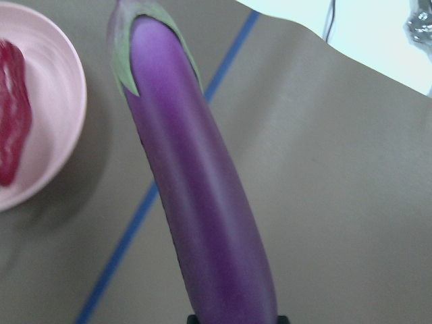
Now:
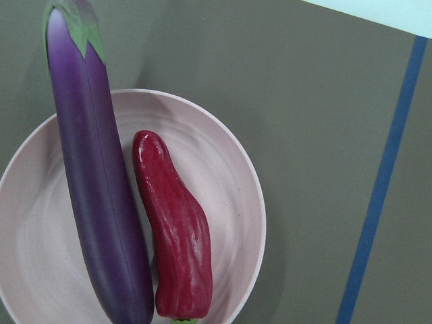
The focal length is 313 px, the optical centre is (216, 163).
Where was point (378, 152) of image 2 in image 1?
hidden
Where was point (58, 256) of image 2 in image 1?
out of view
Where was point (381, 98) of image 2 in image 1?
[209, 51]
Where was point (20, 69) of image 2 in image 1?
out of view
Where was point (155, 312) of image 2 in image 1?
out of view
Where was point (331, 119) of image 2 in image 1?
hidden
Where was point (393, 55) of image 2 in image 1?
[229, 21]
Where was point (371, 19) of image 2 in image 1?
out of view
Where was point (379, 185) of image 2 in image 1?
hidden
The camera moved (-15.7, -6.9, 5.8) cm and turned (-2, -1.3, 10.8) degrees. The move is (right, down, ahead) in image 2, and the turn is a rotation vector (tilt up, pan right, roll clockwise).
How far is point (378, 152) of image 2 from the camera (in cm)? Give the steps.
In image 1: hidden, so can't triangulate
Depth by eye ≈ 24.9 cm
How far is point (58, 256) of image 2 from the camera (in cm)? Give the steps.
In image 1: out of view, so can't triangulate
Depth by eye ≈ 24.3 cm
